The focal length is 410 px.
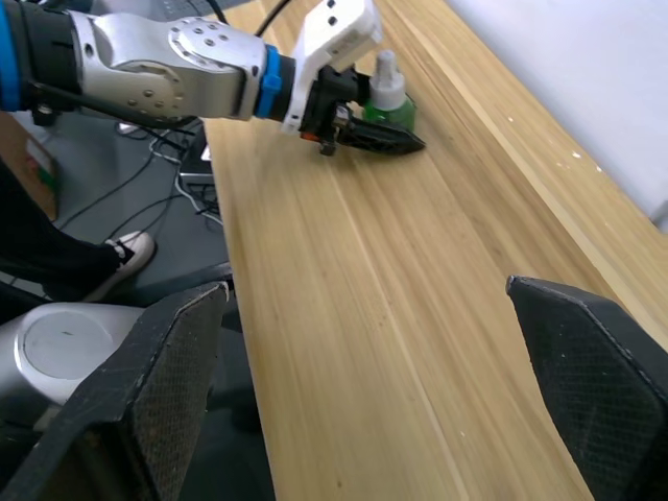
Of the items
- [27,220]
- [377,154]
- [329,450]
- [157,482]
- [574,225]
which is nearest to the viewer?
[157,482]

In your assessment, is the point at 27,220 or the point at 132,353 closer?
the point at 132,353

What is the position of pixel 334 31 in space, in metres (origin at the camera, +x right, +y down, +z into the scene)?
(0.000, -0.144, 0.268)

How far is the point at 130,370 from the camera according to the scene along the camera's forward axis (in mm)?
63

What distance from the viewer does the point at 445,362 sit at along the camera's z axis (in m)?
0.247

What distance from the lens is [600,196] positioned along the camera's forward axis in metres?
0.297

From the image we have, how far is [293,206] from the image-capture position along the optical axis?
0.326 meters

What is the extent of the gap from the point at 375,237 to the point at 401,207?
0.034 meters

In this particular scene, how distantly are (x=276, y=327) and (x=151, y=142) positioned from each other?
128.2 cm

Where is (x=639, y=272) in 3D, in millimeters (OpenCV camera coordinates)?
(198, 15, 262)

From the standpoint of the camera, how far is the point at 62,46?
23.2 cm

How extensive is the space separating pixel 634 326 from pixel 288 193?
28.5cm

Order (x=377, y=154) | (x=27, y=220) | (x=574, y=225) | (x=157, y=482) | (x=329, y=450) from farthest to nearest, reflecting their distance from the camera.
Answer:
(x=27, y=220), (x=377, y=154), (x=574, y=225), (x=329, y=450), (x=157, y=482)

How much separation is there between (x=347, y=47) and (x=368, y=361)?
209mm

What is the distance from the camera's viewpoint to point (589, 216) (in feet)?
0.946

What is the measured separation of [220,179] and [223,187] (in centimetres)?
1.1

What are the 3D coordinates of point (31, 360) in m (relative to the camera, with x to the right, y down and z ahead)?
(-0.221, 0.081, 0.293)

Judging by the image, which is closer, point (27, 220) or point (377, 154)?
point (377, 154)

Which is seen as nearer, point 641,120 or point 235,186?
point 641,120

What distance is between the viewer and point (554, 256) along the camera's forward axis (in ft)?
0.902

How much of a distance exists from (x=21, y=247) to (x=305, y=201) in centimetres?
80.2

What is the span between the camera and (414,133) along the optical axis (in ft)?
1.164

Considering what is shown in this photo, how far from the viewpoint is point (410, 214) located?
307mm
